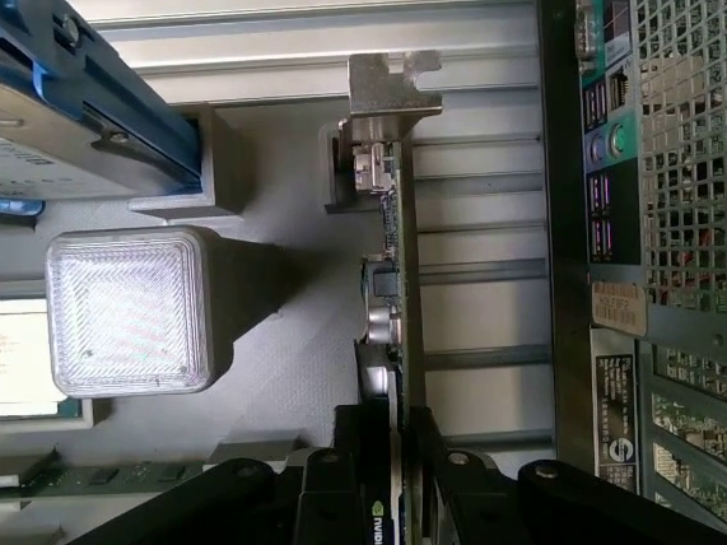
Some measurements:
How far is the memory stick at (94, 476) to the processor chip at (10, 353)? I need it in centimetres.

Approximately 6.3 centimetres.

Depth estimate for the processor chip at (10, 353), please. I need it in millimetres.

Looks like 204 millimetres.

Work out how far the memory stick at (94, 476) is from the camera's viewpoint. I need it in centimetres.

21.2 centimetres from the camera.

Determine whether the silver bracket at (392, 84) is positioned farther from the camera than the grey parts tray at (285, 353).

no

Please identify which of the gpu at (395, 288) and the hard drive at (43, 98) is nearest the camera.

Pretty sure it's the hard drive.

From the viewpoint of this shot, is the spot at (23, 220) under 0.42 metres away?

yes

